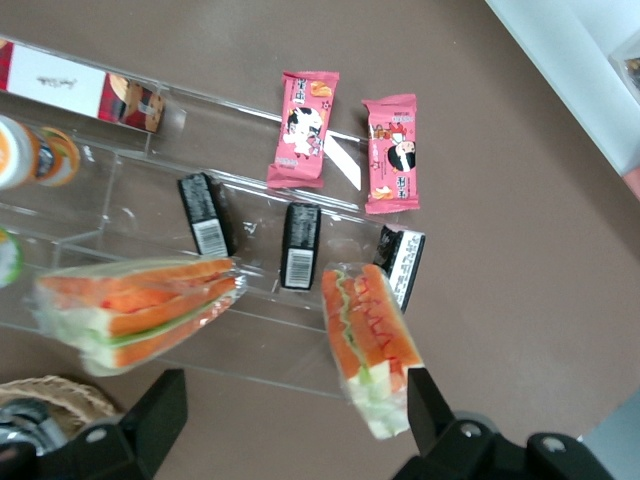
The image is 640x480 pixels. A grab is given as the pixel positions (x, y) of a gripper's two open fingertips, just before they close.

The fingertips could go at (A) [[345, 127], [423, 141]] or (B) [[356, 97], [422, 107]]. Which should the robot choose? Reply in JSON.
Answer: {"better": "A", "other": "off_balance"}

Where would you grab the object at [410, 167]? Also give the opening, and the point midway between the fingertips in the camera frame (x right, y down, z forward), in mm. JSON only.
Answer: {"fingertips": [[352, 154], [418, 158]], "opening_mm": 74, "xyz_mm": [67, -92, 424]}

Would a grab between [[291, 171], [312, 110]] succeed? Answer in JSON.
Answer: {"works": false, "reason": "too_narrow"}

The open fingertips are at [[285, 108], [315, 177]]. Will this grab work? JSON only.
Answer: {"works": false, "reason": "too_narrow"}

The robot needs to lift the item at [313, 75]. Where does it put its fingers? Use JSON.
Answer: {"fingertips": [[271, 128], [334, 138]]}

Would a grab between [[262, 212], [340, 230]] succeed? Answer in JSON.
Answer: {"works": true}

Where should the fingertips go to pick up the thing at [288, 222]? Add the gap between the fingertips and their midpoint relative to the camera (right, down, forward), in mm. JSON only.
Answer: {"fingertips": [[265, 266], [335, 227]], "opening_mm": 73, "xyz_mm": [-22, 6, 352]}

